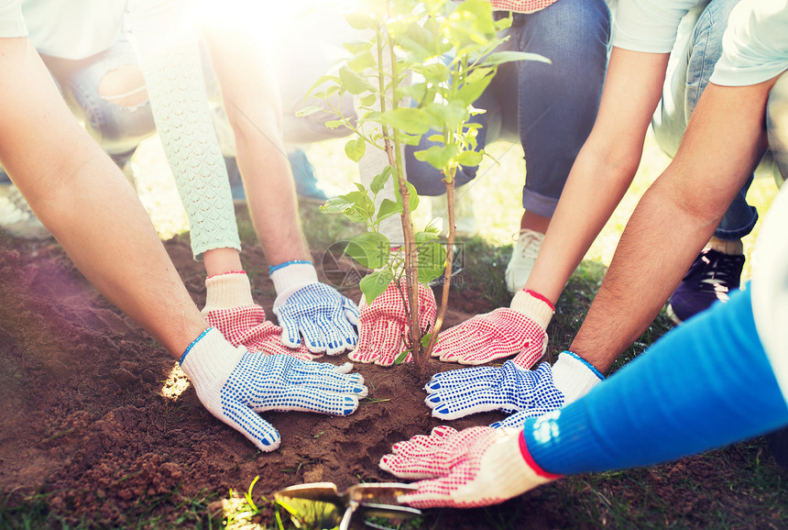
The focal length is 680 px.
does the camera sit more than 2400 millimeters from the white sneaker seen at (522, 259)
Reply YES or NO. -> NO
So how much further back is the white sleeve seen at (191, 145) than the gardening glove seen at (265, 386), then? -> 170 millimeters
What depth does the camera see the red dotted glove seen at (465, 468) at? -> 681 millimeters
